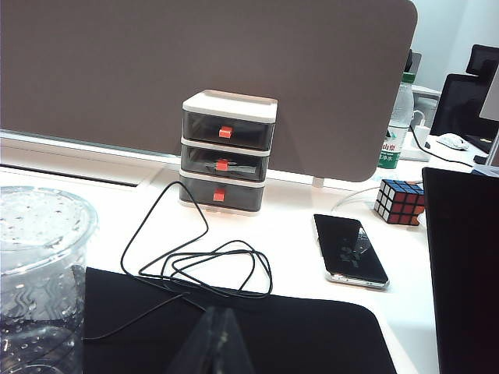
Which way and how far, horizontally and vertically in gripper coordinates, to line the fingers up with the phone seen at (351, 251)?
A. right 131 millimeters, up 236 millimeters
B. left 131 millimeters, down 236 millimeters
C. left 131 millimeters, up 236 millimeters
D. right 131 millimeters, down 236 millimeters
D.
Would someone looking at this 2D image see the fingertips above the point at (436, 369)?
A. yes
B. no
A.
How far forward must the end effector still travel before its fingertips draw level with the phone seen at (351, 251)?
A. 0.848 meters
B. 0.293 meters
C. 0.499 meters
B.
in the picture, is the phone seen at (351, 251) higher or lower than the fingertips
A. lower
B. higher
B.
